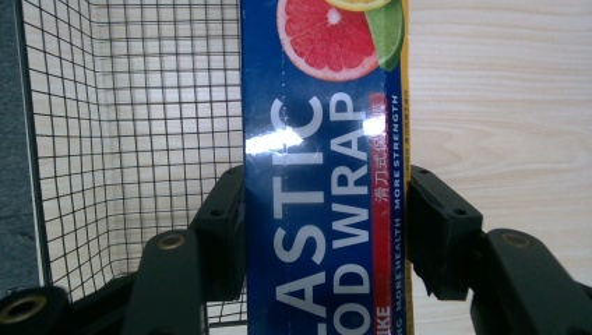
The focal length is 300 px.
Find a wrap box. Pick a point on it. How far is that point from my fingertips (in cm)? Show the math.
Where the fingertips would meet: at (322, 187), depth ~ 11.4 cm
Wrap box: at (324, 173), depth ~ 7.2 cm
Forward = object depth - fingertip depth = 7.2 - 11.4 = -4.2 cm
Right of the fingertips ~ -0.3 cm
Down from the fingertips ~ -0.6 cm
Total distance = sqrt(forward**2 + right**2 + down**2) = sqrt((-4.2)**2 + (-0.3)**2 + (-0.6)**2) = 4.3 cm
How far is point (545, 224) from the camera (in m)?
0.291
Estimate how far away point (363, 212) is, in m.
0.072
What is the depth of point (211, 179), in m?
0.263
